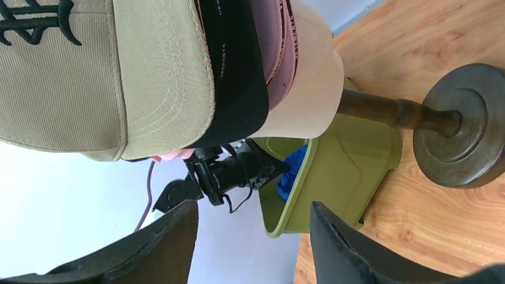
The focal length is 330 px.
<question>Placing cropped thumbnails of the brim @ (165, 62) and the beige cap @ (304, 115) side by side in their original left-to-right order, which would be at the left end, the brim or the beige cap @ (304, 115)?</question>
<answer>the brim</answer>
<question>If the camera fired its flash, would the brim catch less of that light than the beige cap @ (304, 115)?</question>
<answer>no</answer>
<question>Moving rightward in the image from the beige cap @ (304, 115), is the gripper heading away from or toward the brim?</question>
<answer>away from</answer>
